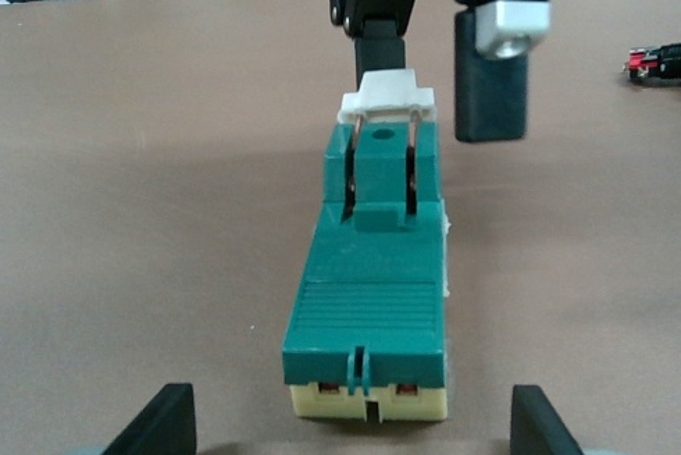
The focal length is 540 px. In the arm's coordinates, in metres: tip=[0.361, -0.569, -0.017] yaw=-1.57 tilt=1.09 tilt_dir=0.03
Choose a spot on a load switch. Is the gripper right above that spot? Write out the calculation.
Load switch: at (370, 276)
Going straight down, the gripper lands at: (352, 415)
Gap right in the image ~ 0.008 m
Gap up in the image ~ 0.020 m
Image right, in the arm's axes = (cos(yaw), sin(yaw)) = (cos(-1.57), sin(-1.57)) = (0.001, -1.000)
Image up, in the arm's axes = (-sin(yaw), cos(yaw)) = (1.000, 0.001)
Move = gap right * image right + gap up * image up = 0.008 * (0.001, -1.000) + 0.020 * (1.000, 0.001) = (0.020, -0.008) m
Target = tip + move = (0.361, -0.569) + (0.020, -0.008) = (0.381, -0.577) m
Length of the move = sqrt(0.020**2 + (-0.008)**2) = 0.022 m
Lined up (within 0.02 m)? 0.022 >= 0.02, so no
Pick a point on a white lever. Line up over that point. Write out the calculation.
White lever: at (385, 98)
Going straight down, the gripper lands at: (352, 415)
Gap right in the image ~ 0.014 m
Gap up in the image ~ 0.100 m
Image right, in the arm's axes = (cos(yaw), sin(yaw)) = (cos(-1.57), sin(-1.57)) = (0.001, -1.000)
Image up, in the arm's axes = (-sin(yaw), cos(yaw)) = (1.000, 0.001)
Move = gap right * image right + gap up * image up = 0.014 * (0.001, -1.000) + 0.100 * (1.000, 0.001) = (0.100, -0.014) m
Target = tip + move = (0.361, -0.569) + (0.100, -0.014) = (0.461, -0.583) m
Length of the move = sqrt(0.100**2 + (-0.014)**2) = 0.101 m
Already lined up (within 0.02 m)? 0.101 >= 0.02, so no
